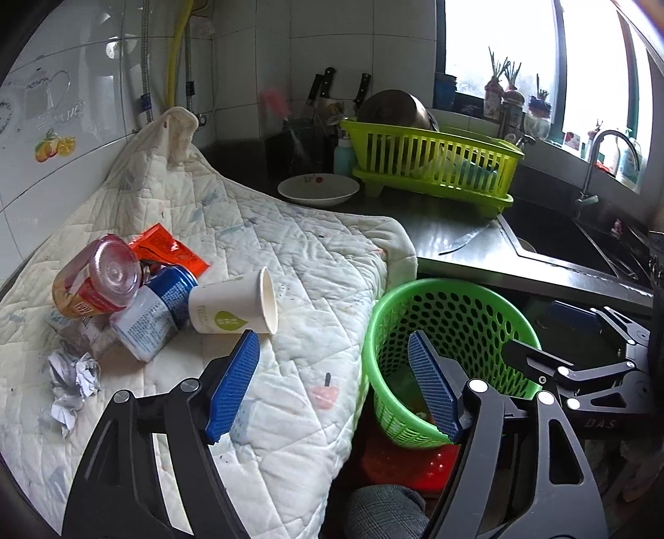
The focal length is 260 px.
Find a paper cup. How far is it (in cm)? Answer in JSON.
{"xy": [233, 306], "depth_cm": 22.5}
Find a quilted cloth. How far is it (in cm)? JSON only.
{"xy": [330, 264], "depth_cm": 36.0}
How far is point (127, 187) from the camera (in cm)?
34.4
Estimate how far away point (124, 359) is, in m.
0.21
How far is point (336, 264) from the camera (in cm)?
35.8
